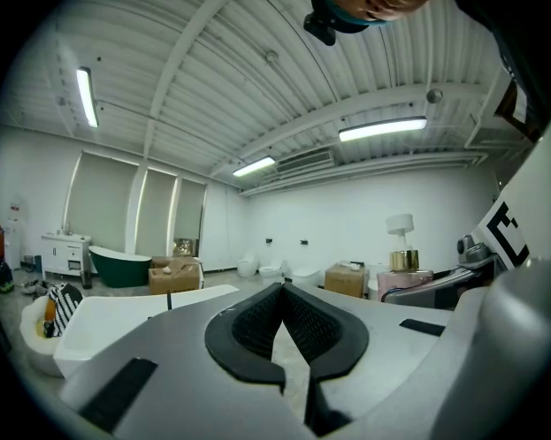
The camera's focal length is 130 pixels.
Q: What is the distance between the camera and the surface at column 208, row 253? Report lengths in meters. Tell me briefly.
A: The depth is 3.52 m.
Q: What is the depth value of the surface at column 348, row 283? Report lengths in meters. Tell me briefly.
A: Estimated at 1.81 m.
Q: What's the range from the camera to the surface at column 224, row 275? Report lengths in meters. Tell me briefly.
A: I'd say 3.45 m.
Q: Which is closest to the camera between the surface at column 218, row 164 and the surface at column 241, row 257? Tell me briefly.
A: Going with the surface at column 218, row 164.
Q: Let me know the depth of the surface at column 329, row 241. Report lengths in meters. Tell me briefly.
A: Looks like 2.80 m.
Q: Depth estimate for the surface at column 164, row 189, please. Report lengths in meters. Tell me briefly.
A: The surface at column 164, row 189 sits about 2.76 m away.
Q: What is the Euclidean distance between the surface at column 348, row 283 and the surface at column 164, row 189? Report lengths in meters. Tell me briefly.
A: 4.39 m
